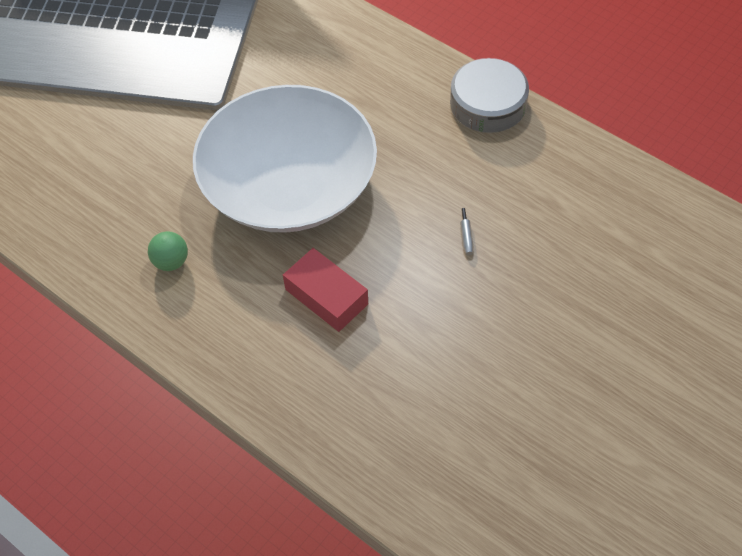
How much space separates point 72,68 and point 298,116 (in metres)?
0.278

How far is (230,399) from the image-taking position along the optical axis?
1004mm

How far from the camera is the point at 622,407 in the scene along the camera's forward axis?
3.247ft

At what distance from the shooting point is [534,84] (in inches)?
91.62

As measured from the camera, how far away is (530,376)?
1009 mm

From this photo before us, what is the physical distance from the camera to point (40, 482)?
1.856m

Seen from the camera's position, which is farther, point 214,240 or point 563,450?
point 214,240

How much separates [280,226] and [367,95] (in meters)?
0.237

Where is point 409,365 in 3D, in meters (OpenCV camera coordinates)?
(0.037, 0.083, 1.019)

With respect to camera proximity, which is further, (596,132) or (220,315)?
(596,132)

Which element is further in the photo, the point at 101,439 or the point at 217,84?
the point at 101,439

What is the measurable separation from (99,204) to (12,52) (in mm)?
249

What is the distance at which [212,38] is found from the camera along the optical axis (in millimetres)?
1243

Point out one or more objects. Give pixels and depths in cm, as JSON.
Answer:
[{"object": "block", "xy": [326, 289], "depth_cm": 103.4}, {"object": "ball", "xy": [167, 251], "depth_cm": 105.3}]

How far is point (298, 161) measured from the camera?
3.779 ft

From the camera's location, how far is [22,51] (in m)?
1.240

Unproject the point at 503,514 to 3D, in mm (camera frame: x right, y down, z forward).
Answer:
(117, 207, 937)

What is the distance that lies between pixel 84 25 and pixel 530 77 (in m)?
1.286
